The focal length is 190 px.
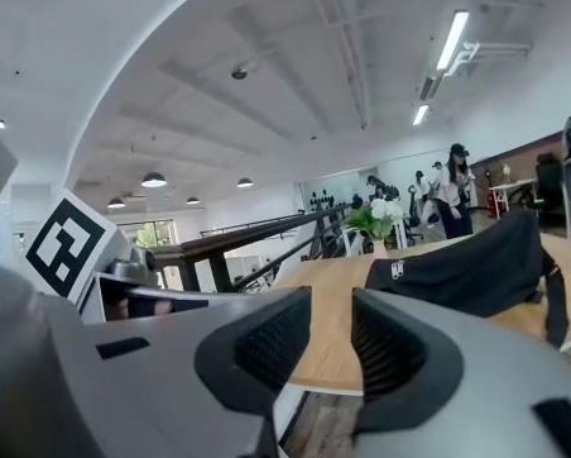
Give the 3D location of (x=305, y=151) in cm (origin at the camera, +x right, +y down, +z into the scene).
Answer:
(58.0, -253.5, 590.8)

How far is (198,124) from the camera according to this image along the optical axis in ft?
14.189

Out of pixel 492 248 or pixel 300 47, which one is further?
pixel 300 47

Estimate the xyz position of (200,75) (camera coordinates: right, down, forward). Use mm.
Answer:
(-1662, -2590, 2711)

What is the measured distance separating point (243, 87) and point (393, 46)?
9.613 ft

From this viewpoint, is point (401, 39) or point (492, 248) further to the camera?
point (401, 39)

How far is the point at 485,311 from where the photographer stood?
0.799 feet

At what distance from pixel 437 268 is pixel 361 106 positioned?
486.7 cm

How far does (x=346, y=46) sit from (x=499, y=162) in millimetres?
3826

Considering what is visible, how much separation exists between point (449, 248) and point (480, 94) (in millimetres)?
4894

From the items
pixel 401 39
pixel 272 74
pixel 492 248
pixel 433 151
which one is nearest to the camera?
pixel 492 248

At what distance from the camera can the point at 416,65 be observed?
86.64 inches

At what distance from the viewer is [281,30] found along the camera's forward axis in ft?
6.088

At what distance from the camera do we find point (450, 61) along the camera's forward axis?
1.404m

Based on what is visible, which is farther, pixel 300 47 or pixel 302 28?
pixel 300 47

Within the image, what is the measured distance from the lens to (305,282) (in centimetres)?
80.6

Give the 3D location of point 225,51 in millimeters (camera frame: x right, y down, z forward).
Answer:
(-1096, -2648, 2235)

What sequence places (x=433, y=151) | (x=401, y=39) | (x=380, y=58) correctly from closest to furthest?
(x=401, y=39) < (x=380, y=58) < (x=433, y=151)

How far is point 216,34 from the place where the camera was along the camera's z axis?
188.4cm

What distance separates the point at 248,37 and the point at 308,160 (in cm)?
425.1

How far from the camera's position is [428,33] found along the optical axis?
140.1 cm

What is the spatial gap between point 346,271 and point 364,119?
206.82 inches

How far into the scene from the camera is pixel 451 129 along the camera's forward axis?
3.724 metres
